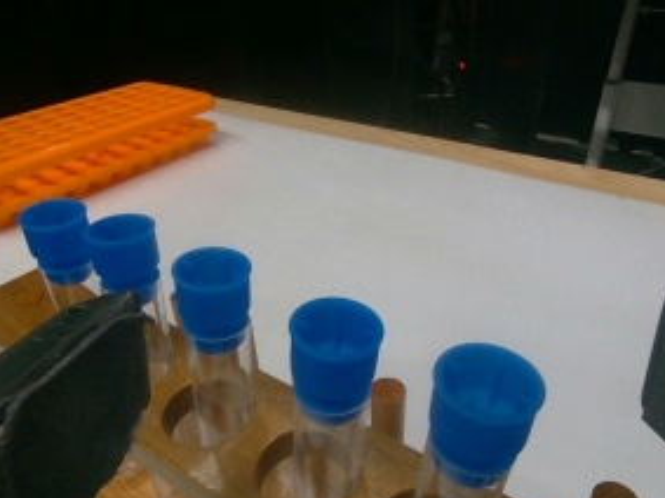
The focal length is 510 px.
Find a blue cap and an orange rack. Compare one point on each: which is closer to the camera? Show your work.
Blue cap: pixel (334, 325), depth ≈ 9.1 cm
Orange rack: pixel (64, 149), depth ≈ 40.6 cm
Depths: 9.1 < 40.6
Answer: blue cap
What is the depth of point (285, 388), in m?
0.13
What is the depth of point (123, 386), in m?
0.08
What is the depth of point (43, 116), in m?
0.47
